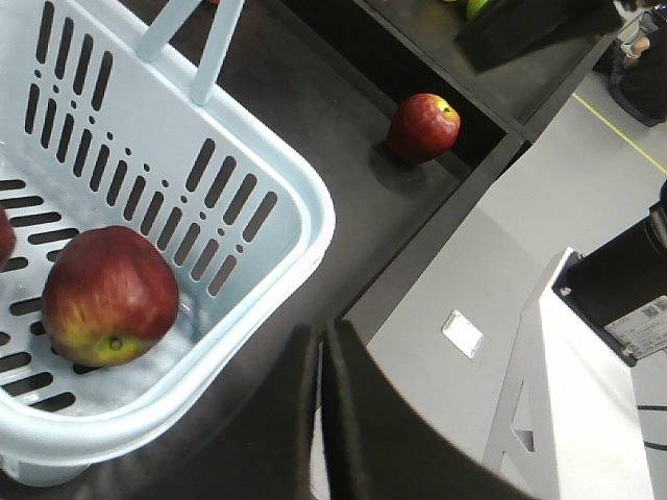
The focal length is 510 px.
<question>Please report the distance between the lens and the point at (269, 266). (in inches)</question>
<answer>About 11.9 in from the camera.</answer>
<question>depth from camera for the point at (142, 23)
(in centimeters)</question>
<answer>Looks like 29.0 cm.</answer>
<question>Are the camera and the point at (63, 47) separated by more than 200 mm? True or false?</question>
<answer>True</answer>
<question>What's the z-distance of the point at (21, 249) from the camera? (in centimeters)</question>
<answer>34.2 cm from the camera.</answer>
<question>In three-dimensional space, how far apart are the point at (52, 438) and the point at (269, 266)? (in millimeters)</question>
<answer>157 mm</answer>
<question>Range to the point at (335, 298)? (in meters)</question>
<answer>Somewhere near 0.456 m.</answer>
